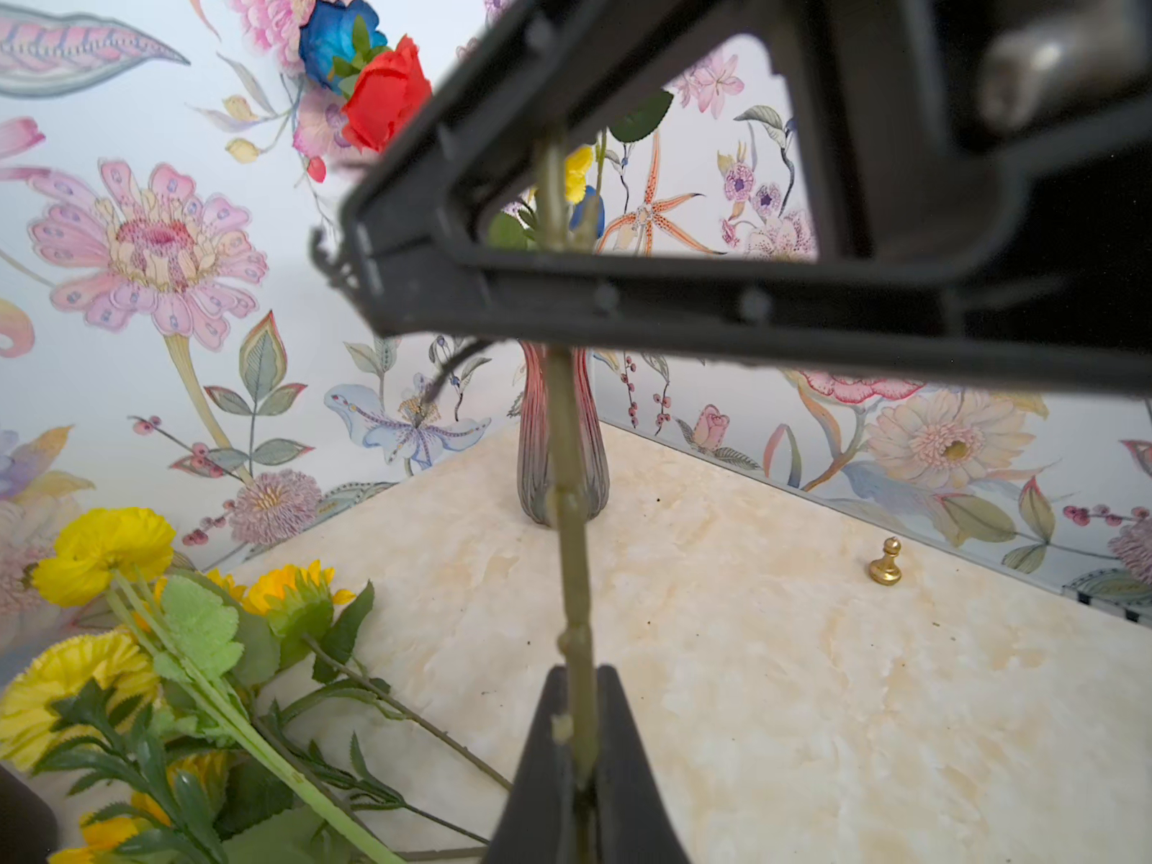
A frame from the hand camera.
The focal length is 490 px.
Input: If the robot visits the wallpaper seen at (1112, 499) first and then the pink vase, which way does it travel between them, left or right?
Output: left
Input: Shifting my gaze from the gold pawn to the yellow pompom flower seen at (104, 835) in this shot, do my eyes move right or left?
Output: left
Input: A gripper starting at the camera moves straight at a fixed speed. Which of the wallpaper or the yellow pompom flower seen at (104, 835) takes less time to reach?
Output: the yellow pompom flower
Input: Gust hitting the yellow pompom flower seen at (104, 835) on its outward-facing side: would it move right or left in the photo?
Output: right
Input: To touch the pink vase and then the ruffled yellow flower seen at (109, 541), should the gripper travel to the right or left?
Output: left
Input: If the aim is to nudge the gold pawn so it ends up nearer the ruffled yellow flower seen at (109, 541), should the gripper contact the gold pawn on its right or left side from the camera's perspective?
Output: right
